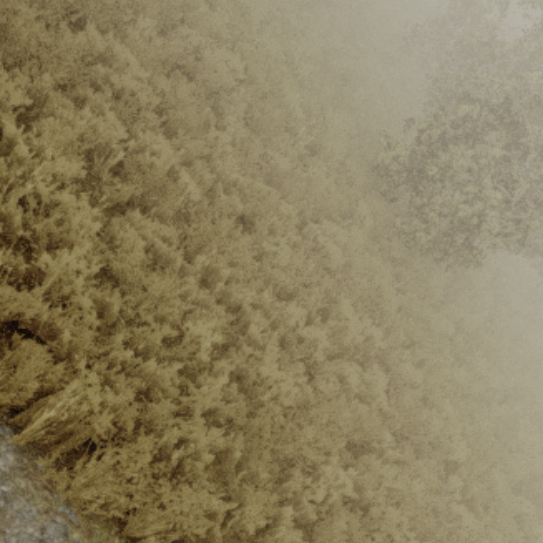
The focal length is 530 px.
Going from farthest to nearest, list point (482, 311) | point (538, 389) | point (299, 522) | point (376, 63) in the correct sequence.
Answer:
point (376, 63) → point (482, 311) → point (538, 389) → point (299, 522)

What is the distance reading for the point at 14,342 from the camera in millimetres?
4617

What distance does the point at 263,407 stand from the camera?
18.4 feet

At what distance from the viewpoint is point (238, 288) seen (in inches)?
282

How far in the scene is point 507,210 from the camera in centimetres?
1015

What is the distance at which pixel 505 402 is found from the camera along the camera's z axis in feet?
39.1

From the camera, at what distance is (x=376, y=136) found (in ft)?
47.7

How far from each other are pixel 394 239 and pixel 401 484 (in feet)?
19.5

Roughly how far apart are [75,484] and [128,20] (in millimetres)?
7262

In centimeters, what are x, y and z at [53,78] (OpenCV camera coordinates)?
(-245, -213, 712)

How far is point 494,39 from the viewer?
18.4 m

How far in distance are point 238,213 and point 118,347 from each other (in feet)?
11.5

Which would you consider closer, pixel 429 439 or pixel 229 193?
pixel 429 439

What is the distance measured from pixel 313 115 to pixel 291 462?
8569mm

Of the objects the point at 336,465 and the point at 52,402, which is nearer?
the point at 52,402

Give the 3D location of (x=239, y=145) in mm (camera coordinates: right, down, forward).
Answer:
(-422, -1872, 8980)

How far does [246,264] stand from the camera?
752cm

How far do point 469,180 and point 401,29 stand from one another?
17290 mm

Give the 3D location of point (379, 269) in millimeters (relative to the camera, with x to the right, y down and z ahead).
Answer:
(2149, 14, 10411)

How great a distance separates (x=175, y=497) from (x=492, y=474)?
681cm

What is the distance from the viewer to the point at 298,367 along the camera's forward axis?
701 cm

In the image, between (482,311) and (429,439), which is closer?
(429,439)

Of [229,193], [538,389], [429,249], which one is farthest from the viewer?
[538,389]
